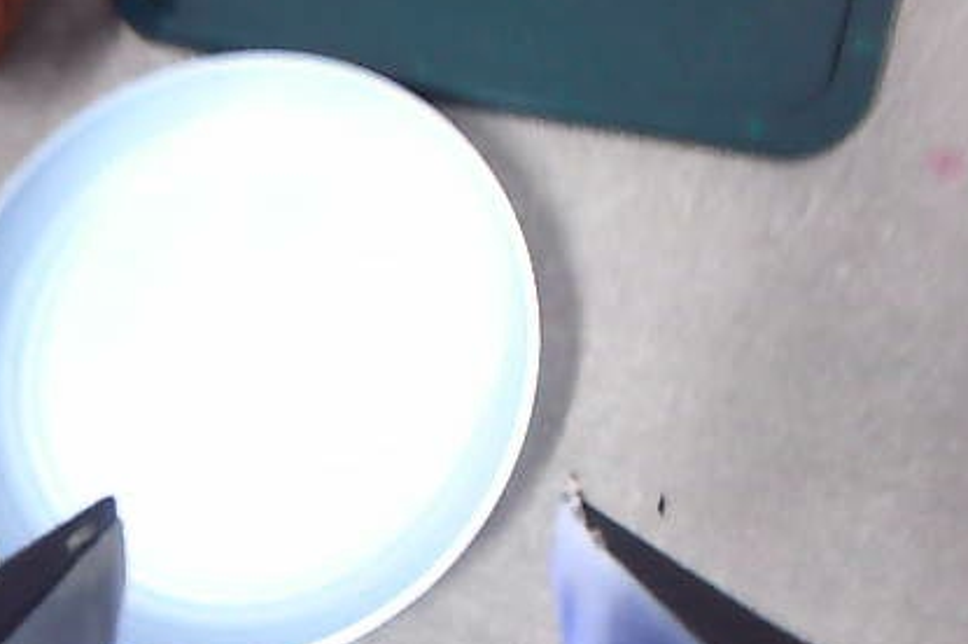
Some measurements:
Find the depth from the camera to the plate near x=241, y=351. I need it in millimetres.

353 millimeters

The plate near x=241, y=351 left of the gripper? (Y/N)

Y

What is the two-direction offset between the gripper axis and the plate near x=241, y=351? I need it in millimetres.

left: 34 millimeters and down: 65 millimeters

